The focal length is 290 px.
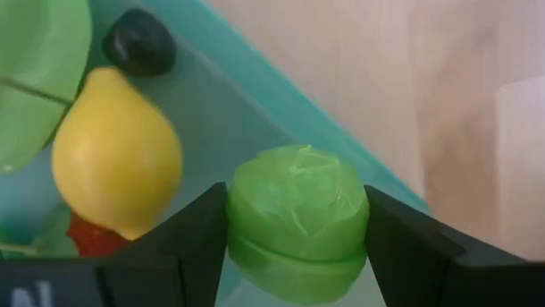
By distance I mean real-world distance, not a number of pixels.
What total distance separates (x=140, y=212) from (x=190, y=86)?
0.060m

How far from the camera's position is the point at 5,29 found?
8.0 centimetres

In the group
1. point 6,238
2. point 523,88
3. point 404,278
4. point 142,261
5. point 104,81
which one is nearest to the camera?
point 142,261

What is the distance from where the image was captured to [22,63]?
8.3 cm

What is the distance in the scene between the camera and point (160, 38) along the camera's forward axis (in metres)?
0.109

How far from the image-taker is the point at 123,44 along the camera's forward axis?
103mm

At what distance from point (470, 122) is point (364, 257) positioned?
0.113m

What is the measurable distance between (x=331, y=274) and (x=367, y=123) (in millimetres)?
86

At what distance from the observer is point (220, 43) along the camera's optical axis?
128 mm

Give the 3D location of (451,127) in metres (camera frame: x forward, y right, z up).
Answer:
(0.154, 0.096, 0.014)

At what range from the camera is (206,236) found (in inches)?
2.87

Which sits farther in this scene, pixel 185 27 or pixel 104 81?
pixel 185 27

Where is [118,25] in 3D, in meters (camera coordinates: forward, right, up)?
(0.103, -0.056, 0.047)

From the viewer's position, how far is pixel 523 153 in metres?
0.164

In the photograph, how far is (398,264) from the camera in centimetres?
7.7

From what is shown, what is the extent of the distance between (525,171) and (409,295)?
149 mm

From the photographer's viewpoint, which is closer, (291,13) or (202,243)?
(202,243)

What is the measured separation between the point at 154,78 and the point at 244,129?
0.150 feet

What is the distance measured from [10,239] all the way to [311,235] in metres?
0.134

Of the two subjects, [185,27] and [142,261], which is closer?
[142,261]

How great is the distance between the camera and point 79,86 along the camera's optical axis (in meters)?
0.098

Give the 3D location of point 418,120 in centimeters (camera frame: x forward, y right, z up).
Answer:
(15.1, 7.6, 1.7)

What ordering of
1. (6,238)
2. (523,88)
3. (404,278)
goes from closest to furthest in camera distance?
(404,278), (6,238), (523,88)
